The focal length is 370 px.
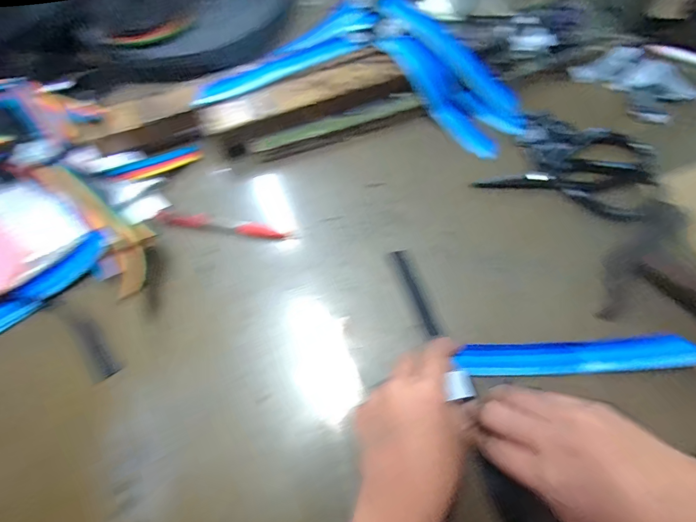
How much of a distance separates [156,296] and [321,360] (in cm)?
15.6

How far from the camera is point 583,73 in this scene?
44.5cm

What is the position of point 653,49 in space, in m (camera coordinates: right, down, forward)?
(0.369, -0.256, 0.447)

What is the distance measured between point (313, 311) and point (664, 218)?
336mm

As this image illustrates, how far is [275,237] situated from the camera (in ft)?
1.19

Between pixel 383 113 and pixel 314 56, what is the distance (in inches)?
3.68

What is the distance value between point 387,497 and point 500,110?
0.38m

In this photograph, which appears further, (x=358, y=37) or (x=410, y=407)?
(x=358, y=37)

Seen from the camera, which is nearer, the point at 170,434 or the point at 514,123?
the point at 170,434

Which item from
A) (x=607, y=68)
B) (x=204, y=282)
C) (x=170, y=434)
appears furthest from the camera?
(x=607, y=68)

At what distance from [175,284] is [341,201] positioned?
0.17 meters

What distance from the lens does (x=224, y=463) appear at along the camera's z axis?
0.956 feet

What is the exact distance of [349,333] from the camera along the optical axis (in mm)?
331

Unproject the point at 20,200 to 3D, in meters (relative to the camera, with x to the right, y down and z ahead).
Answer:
(-0.303, -0.056, 0.354)

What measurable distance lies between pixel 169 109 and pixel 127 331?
0.723 feet

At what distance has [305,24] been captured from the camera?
1.463ft

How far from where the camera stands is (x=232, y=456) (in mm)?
295

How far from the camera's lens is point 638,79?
42.7 centimetres

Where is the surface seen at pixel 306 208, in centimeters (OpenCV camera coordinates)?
(-4.2, -5.3, 37.7)

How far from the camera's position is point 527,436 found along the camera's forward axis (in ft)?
0.75

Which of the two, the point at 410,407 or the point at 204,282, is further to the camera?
the point at 204,282

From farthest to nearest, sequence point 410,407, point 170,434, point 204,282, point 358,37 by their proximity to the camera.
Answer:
point 358,37 > point 204,282 > point 170,434 > point 410,407

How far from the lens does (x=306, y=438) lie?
302mm
